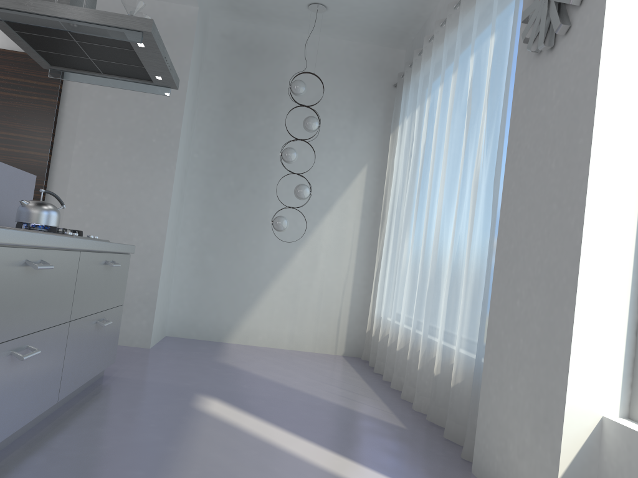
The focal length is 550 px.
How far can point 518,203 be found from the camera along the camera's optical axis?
2.63 meters

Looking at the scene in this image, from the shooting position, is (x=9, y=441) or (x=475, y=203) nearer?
(x=9, y=441)

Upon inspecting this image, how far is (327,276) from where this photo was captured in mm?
6079

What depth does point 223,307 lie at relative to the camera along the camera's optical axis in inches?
234

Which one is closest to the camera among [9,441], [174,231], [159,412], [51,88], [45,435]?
[9,441]

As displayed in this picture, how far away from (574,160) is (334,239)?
4.02m

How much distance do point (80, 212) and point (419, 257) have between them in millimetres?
3038

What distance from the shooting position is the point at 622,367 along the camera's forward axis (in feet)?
6.76

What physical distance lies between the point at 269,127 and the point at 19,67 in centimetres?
243

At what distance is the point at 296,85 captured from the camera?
539cm

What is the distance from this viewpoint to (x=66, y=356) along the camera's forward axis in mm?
2773

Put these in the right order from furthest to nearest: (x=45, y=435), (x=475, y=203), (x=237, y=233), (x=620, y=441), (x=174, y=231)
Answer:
(x=237, y=233)
(x=174, y=231)
(x=475, y=203)
(x=45, y=435)
(x=620, y=441)

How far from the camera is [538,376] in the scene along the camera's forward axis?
224cm

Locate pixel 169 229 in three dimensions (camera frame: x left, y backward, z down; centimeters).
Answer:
(141, -521, -9)

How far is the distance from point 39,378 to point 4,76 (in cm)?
358

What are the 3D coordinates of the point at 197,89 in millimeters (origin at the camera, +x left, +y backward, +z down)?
(1271, -5795, -1571)

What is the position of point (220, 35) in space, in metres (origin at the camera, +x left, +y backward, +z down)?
(1.08, -6.06, -2.24)

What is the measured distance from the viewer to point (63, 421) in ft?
8.96

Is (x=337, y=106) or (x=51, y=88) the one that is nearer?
(x=51, y=88)

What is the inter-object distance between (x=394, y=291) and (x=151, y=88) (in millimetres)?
2583

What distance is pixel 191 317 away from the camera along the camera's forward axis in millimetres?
5900

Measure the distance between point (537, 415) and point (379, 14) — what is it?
4.43 m

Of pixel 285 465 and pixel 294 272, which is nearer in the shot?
pixel 285 465
